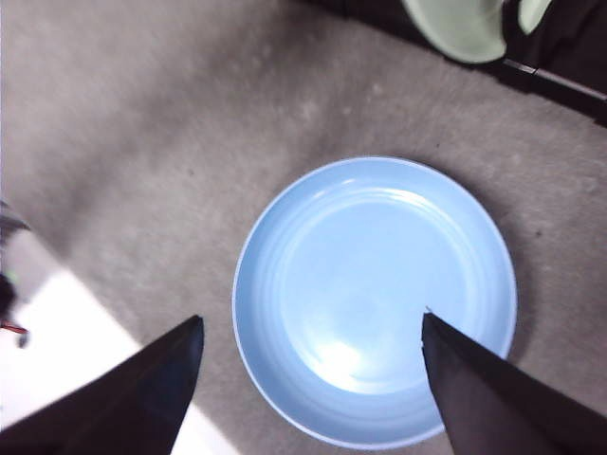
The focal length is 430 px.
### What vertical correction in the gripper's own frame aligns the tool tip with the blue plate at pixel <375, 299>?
8.9 cm down

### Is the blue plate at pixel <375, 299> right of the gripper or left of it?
right

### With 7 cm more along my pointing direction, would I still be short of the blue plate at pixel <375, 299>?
yes

